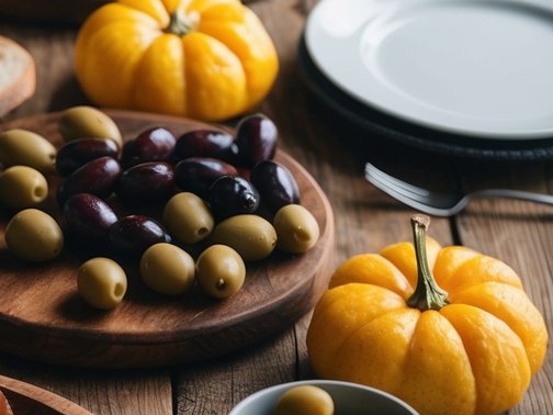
Q: Range to the pile of olives seen at (133, 204)? Report lengths in inches. Number only.
A: 48.9
Q: Range to the small yellow pumpkin seen at (429, 328)? Report lengths in inches. Number only.
A: 44.6
Q: What's the biggest dimension of the small yellow pumpkin seen at (429, 328)? Report lengths in inches. Number only.
A: 4.7
Q: Kindly provide the distance between the small yellow pumpkin seen at (429, 328) and the pile of olives seen at (133, 204). Report lengths in inches. Number only.
A: 7.7
